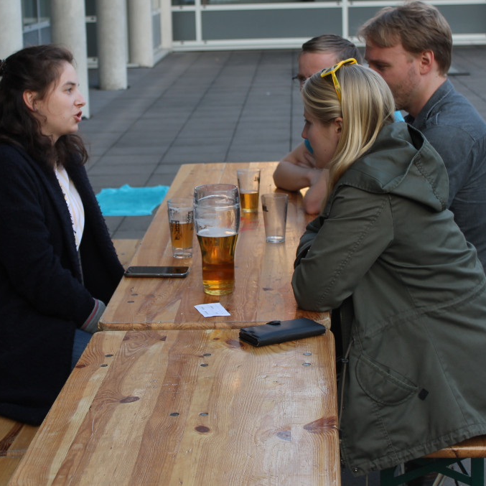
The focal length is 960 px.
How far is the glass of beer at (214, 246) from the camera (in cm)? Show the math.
Opposite edges: (217, 183), (217, 295)
Real size parallel to the image plane ≈ 29.9 cm
Apparent size = 295 - 183 = 112 px
Depth = focal length · real size / apparent size = 960 · 29.9 / 112 = 256.3 cm
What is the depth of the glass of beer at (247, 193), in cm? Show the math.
Opposite edges: (248, 168), (248, 212)
Real size parallel to the image plane ≈ 16.6 cm
Apparent size = 212 - 168 = 44 px
Depth = focal length · real size / apparent size = 960 · 16.6 / 44 = 362.2 cm
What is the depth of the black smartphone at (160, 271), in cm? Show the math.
Opposite edges: (125, 271), (188, 271)
Real size parallel to the image plane ≈ 18.6 cm
Apparent size = 188 - 125 = 63 px
Depth = focal length · real size / apparent size = 960 · 18.6 / 63 = 283.4 cm
